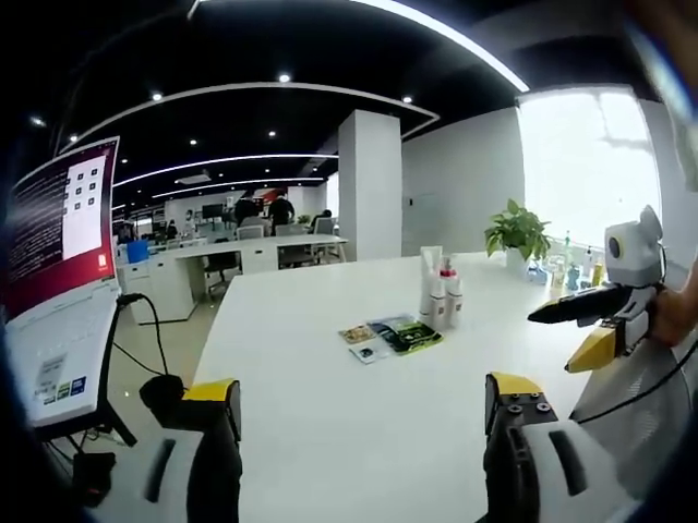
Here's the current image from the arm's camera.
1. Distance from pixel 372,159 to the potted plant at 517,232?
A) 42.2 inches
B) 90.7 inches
B) 90.7 inches
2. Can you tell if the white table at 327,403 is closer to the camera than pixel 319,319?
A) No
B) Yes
B) Yes
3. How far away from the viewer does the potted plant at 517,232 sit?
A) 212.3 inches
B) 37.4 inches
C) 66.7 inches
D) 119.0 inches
B) 37.4 inches
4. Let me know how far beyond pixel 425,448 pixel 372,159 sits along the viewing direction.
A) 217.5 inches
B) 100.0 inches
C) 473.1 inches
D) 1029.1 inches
B) 100.0 inches
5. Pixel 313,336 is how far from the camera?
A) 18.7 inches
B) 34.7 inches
A) 18.7 inches
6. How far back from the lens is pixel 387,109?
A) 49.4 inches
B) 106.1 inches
B) 106.1 inches
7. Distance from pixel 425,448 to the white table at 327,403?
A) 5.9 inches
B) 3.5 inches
A) 5.9 inches
